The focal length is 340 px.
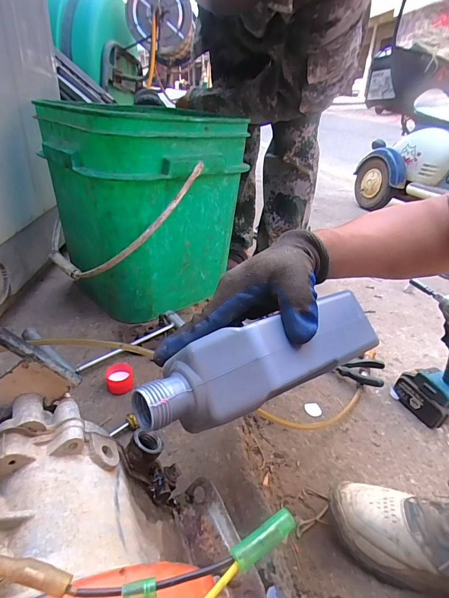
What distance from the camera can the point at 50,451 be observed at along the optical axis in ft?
0.608

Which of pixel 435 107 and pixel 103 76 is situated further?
pixel 435 107

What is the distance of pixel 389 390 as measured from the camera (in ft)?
2.422

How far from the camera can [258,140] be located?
1.005 meters

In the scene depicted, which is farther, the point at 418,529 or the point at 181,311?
the point at 181,311

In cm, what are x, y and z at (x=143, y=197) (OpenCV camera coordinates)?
(-12.1, -15.2, 51.4)

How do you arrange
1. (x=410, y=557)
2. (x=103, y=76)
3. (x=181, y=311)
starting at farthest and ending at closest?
(x=103, y=76)
(x=181, y=311)
(x=410, y=557)

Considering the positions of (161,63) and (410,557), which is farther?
(161,63)

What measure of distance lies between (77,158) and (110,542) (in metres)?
0.496

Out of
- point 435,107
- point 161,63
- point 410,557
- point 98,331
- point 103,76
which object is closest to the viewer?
point 410,557

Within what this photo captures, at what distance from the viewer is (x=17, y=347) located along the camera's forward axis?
7.17 inches

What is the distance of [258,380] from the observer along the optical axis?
233 mm

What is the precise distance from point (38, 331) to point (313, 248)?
1.554 feet

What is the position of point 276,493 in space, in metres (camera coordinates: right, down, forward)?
(0.076, 0.283, 0.497)

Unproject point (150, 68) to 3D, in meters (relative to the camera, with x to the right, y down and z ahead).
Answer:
(-0.429, -1.327, 1.969)

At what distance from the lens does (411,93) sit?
82.64 inches

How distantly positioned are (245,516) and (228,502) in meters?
0.022

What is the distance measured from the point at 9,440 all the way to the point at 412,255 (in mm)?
394

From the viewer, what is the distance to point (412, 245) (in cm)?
36.9

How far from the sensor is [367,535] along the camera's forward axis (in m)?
0.420

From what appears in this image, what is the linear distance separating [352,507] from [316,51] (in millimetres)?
687

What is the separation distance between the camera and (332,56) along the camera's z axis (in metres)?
0.571

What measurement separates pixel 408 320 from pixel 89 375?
36.83 inches
